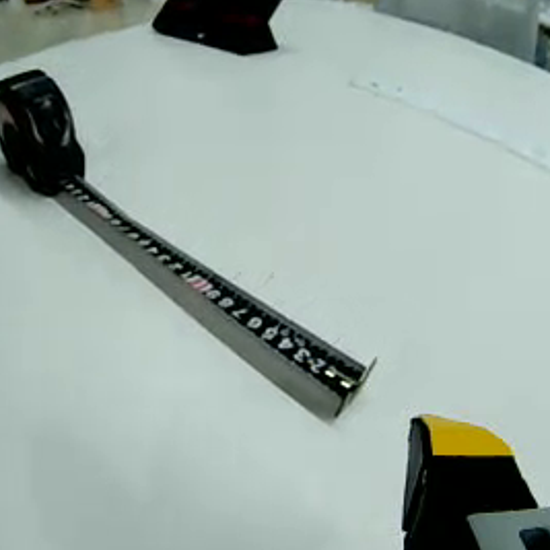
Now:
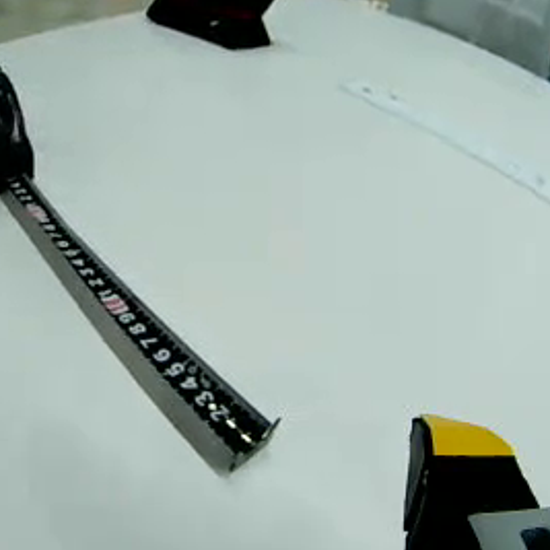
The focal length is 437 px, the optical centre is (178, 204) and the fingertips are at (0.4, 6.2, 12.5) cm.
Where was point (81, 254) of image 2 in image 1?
[154, 243]
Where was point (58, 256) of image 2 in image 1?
[132, 248]
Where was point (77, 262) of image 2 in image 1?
[152, 251]
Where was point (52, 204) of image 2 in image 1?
[111, 201]
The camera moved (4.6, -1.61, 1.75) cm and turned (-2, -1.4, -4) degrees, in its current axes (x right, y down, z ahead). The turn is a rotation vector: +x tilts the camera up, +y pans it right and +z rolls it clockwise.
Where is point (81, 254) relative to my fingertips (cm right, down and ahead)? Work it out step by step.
Match in image 1: (154, 243)
Lens distortion: small
Without the rotation = (154, 243) rotated by (2, 1.4, 4) degrees = (163, 226)
Disparity in x = 163 - 81 = 82 px
Pixels from centre = 163 - 178 = -15 px
Depth = (focal length * move right - pixels from centre * move ahead) / disparity = (437 * 4.6 - (-15) * 1.75) / 82 = (2010.2 - (-26.25)) / 82 = 2036.45 / 82 = 24.8 cm
Right of the camera ≈ -5.7 cm
Down from the camera ≈ 2.9 cm
From the fingertips = (right, down, depth) - fingertips = (-5.7, 2.9, 24.8) - (0.4, 6.2, 12.5) = (-6.1, -3.3, 12.3) cm
Would closing now pinch that exact spot? no
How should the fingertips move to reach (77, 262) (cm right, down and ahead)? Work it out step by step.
Match in image 1: (152, 251)
Lens distortion: small
Without the rotation = (152, 251) rotated by (2, 1.4, 4) degrees = (160, 234)
Disparity in x = 160 - 77 = 83 px
Pixels from centre = 160 - 178 = -18 px
Depth = (focal length * move right - pixels from centre * move ahead) / disparity = (437 * 4.6 - (-18) * 1.75) / 83 = (2010.2 - (-31.5)) / 83 = 2041.7 / 83 = 24.6 cm
Right of the camera ≈ -5.9 cm
Down from the camera ≈ 3.4 cm
From the fingertips = (right, down, depth) - fingertips = (-5.9, 3.4, 24.6) - (0.4, 6.2, 12.5) = (-6.3, -2.8, 12.1) cm
Would closing now pinch that exact spot? no
